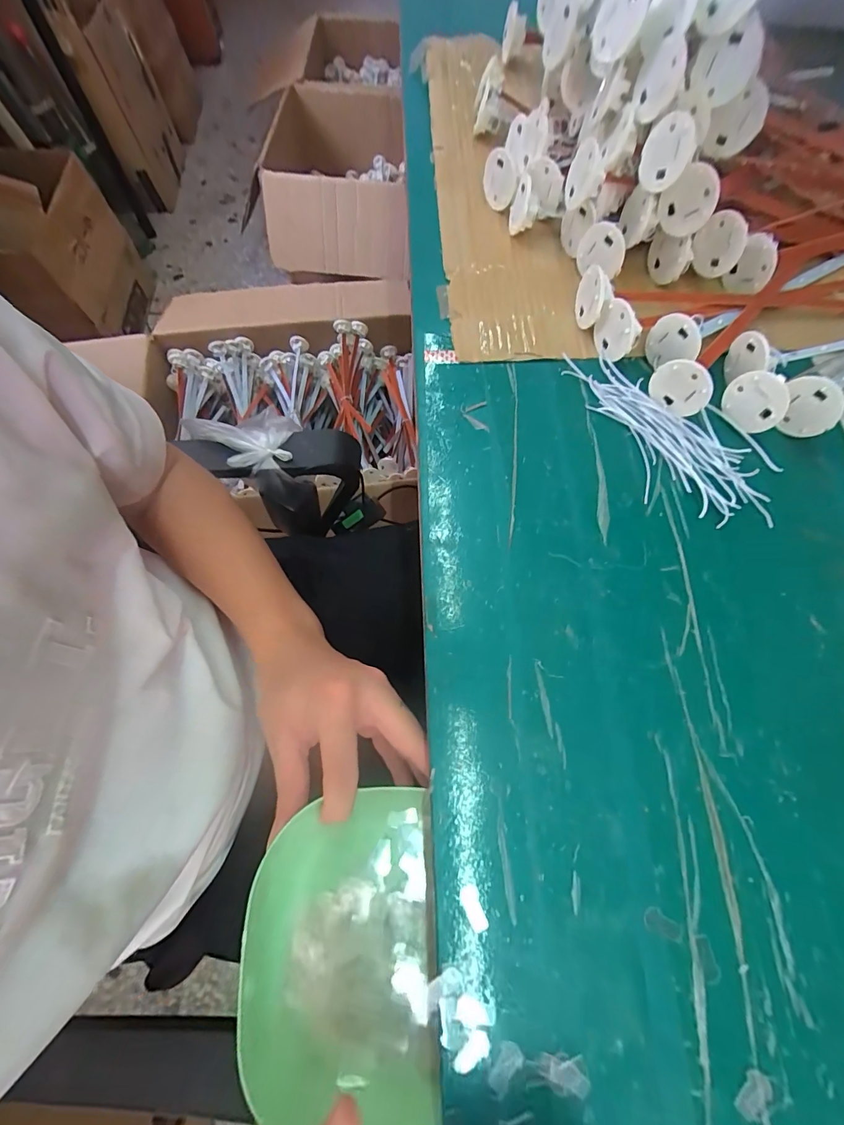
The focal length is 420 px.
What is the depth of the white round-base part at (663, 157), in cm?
28.3
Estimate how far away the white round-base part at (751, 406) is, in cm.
27.6
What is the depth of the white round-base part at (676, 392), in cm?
28.2
